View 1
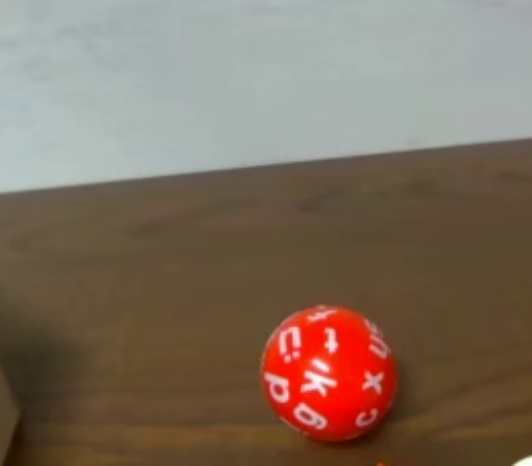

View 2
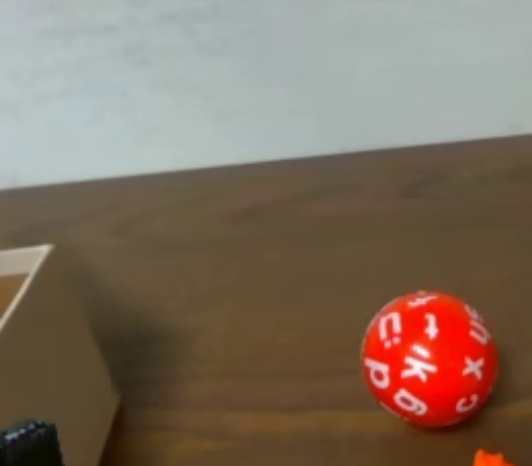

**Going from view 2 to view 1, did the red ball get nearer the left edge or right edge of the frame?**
left edge

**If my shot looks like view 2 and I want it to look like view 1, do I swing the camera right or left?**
right

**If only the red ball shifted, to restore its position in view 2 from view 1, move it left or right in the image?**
right

